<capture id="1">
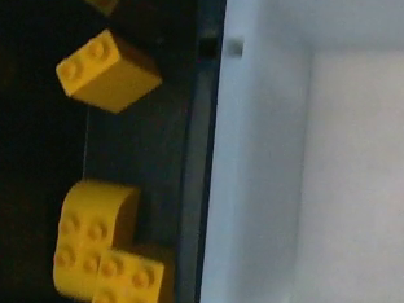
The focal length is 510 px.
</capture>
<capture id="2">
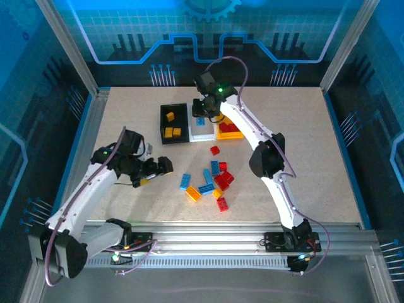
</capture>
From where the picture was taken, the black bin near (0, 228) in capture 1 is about 24.0 cm away.
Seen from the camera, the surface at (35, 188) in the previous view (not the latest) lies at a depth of 25.7 cm.
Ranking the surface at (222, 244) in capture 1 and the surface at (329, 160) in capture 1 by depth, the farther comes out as the surface at (329, 160) in capture 1.
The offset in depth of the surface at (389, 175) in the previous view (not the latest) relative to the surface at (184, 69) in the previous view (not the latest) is -5.1 cm.
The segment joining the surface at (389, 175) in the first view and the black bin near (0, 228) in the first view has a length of 17.5 cm.
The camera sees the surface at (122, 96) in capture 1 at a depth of 26.6 cm.
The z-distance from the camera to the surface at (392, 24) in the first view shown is 19.7 cm.
